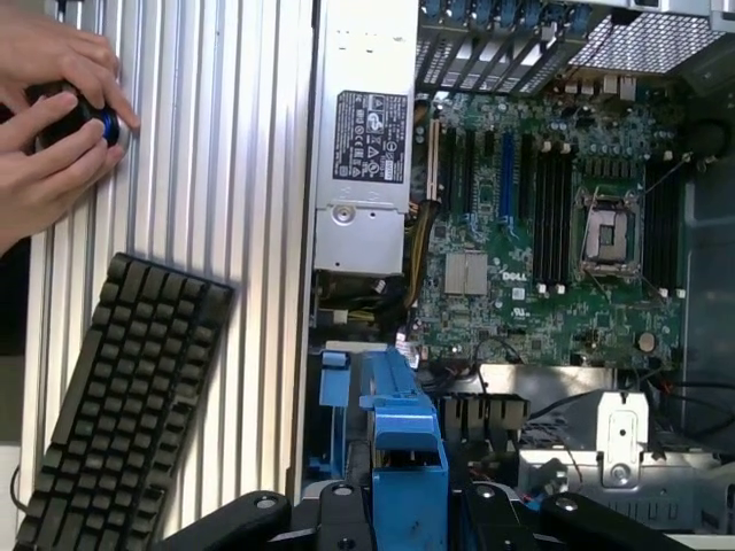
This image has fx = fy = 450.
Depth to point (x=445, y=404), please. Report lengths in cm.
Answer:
about 41.0 cm
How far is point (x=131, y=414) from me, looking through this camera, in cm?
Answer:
about 43.8 cm
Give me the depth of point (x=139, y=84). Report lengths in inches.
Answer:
about 18.9 in
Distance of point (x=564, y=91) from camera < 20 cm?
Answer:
no
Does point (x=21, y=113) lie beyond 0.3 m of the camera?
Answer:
yes
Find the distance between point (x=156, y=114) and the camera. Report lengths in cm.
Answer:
about 47.9 cm
